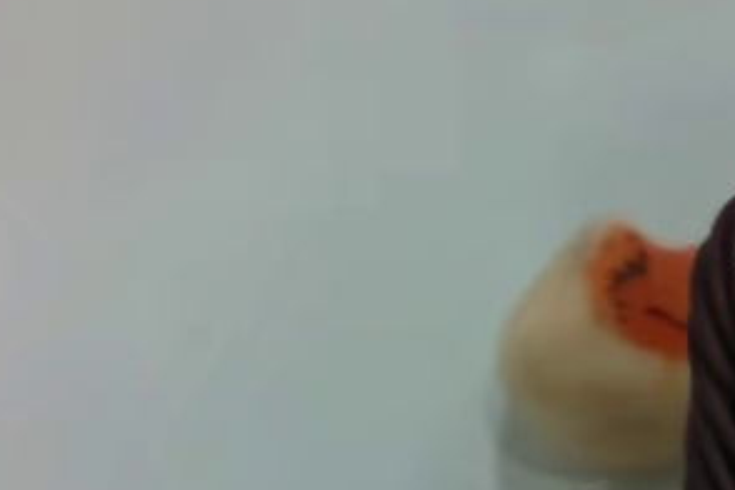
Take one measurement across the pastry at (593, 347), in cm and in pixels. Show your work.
True size ≈ 6.8 cm
Edges: (587, 478), (600, 224)
Size in pixels = √((600 - 587)² + (478 - 224)²) = 254 px
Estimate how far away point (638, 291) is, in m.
0.359
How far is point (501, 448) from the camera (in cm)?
40.6
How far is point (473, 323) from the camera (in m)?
0.429
